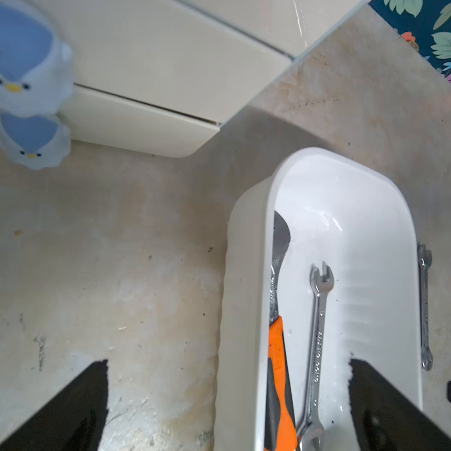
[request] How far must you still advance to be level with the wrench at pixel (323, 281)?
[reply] 5.2 in
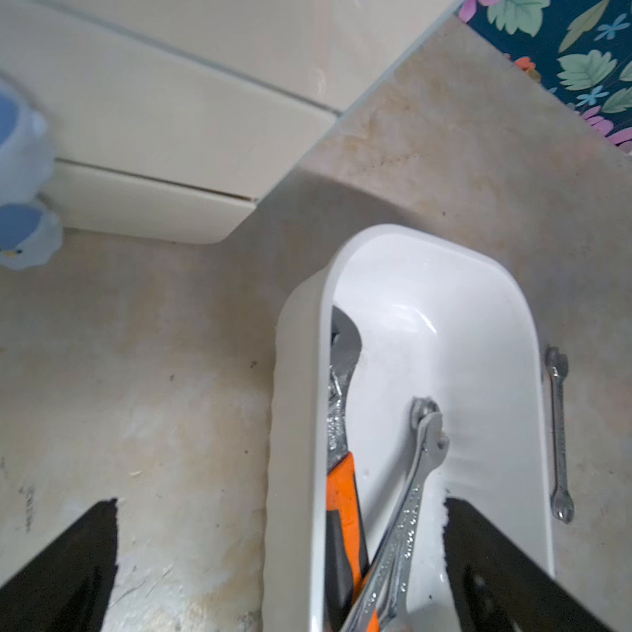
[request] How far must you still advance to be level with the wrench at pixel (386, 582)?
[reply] 2.2 in
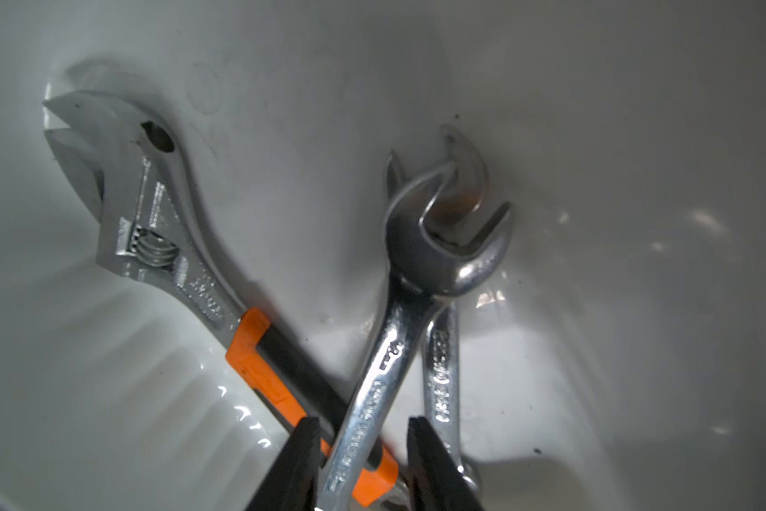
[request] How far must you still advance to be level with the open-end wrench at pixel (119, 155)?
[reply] 1.1 in
